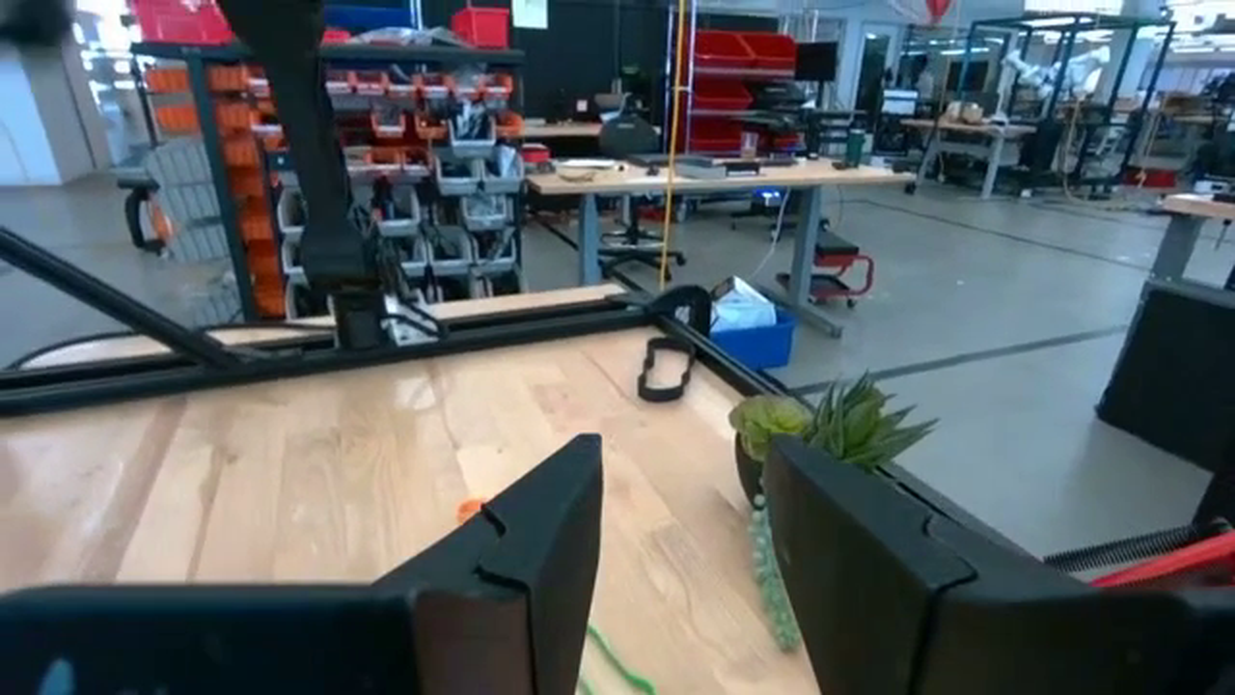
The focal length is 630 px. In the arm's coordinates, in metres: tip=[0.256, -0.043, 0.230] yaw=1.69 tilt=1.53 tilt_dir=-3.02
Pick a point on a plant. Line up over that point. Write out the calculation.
Plant: at (830, 429)
Where the gripper would land: below the image
Offset right in the image ≈ 0.131 m
Offset up in the image ≈ 0.277 m
Image right, in the arm's axes = (cos(yaw), sin(yaw)) = (cos(1.69), sin(1.69)) = (-0.119, 0.993)
Image up, in the arm's axes = (-sin(yaw), cos(yaw)) = (-0.993, -0.119)
Move = offset right * image right + offset up * image up = 0.131 * (-0.119, 0.993) + 0.277 * (-0.993, -0.119) = (-0.291, 0.097) m
Goal = tip + move = (0.256, -0.043) + (-0.291, 0.097) = (-0.035, 0.054) m
Length of the move = sqrt((-0.291)^2 + 0.097^2) = 0.307 m
Already lined up (within 0.02 m)? 0.307 >= 0.02, so no
